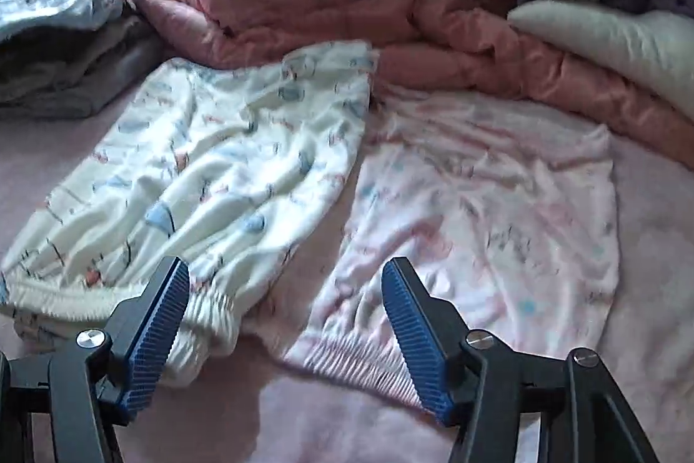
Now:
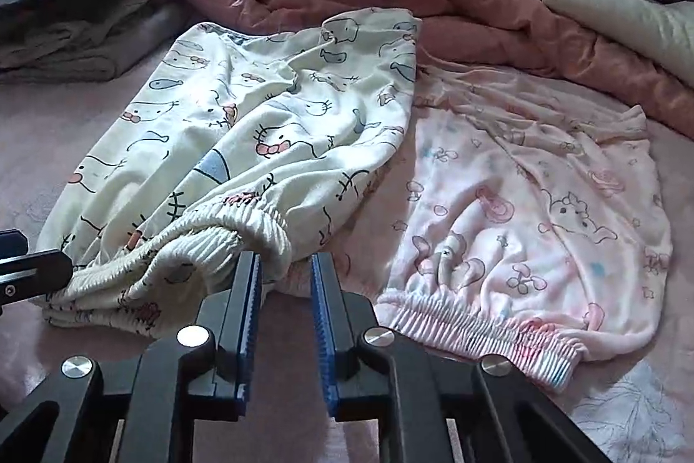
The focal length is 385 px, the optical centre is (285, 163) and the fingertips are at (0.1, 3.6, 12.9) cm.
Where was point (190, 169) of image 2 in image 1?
[139, 219]
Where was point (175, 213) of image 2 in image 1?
[128, 261]
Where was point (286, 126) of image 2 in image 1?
[227, 176]
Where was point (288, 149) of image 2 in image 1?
[226, 201]
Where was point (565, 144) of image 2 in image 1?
[514, 175]
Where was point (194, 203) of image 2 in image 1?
[143, 253]
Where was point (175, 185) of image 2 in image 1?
[128, 233]
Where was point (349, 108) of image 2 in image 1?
[296, 151]
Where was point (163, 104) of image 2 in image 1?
[130, 147]
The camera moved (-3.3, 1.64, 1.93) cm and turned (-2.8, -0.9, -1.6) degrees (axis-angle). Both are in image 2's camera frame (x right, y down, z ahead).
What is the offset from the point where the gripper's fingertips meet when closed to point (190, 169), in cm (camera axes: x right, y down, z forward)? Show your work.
Match in image 1: (139, 219)
Lens distortion: too large to triangulate
Depth by eye: about 19.5 cm
Right of the camera: about -5.0 cm
Down from the camera: about 0.3 cm
Offset = (right, down, depth) - fingertips = (-5.0, 0.3, 19.5) - (0.1, 3.6, 12.9) = (-5.1, -3.3, 6.6) cm
Between the fingers? no
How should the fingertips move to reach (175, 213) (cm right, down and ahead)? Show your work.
Match in image 1: (128, 261)
Lens distortion: too large to triangulate
Depth by eye: about 16.9 cm
Right of the camera: about -5.0 cm
Down from the camera: about 2.3 cm
Offset = (right, down, depth) - fingertips = (-5.0, 2.3, 16.9) - (0.1, 3.6, 12.9) = (-5.1, -1.3, 4.0) cm
Between the fingers? no
